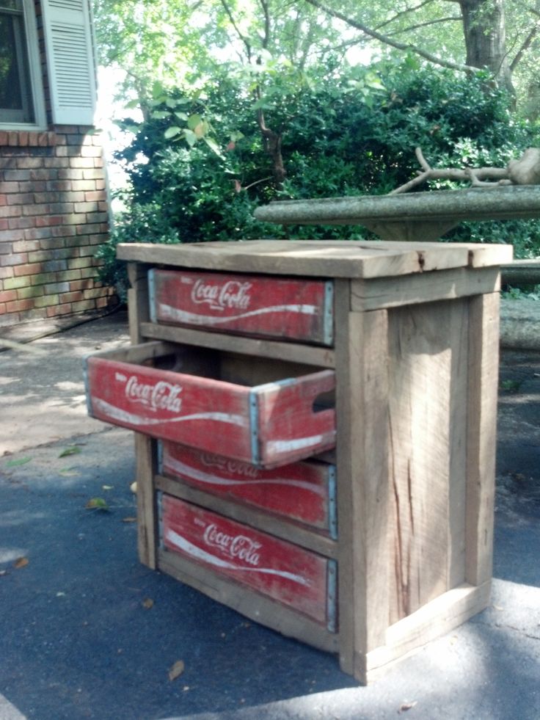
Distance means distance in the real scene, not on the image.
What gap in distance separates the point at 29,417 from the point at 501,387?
9.64ft

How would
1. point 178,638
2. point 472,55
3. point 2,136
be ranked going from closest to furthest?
point 178,638 < point 2,136 < point 472,55

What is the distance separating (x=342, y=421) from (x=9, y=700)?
112cm

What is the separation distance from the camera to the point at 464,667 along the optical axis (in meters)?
2.20

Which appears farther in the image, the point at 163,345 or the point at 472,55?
the point at 472,55

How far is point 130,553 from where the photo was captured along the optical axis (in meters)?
2.98

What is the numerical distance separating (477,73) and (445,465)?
5.98 m

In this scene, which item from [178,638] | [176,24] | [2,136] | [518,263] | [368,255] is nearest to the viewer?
[368,255]

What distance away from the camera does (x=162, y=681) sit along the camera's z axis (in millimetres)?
2178

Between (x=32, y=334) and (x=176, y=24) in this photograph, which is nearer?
(x=32, y=334)

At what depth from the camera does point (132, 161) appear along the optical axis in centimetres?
811

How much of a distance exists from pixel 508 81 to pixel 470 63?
3.78 feet

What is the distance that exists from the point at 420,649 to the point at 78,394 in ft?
11.5

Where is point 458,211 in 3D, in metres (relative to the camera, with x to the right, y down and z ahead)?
(0.81, -0.64, 3.50)

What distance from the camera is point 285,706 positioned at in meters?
2.05

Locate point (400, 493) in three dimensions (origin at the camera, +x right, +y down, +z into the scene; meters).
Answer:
(0.36, 0.36, 2.21)

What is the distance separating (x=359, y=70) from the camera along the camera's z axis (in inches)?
218

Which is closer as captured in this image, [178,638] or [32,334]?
[178,638]

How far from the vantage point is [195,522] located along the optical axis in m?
2.63

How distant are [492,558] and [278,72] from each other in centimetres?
375

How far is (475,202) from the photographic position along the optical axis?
334 centimetres

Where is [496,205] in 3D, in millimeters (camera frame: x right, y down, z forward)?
(925, -630, 3324)

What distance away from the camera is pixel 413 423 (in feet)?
7.27
